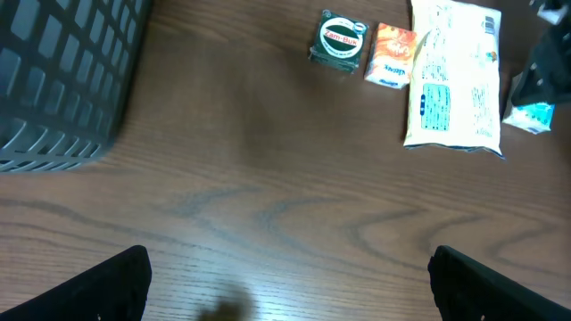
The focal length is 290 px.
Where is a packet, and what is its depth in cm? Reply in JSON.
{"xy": [455, 81], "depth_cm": 36.3}
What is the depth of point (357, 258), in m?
0.354
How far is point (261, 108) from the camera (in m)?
0.364
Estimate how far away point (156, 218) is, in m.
0.333
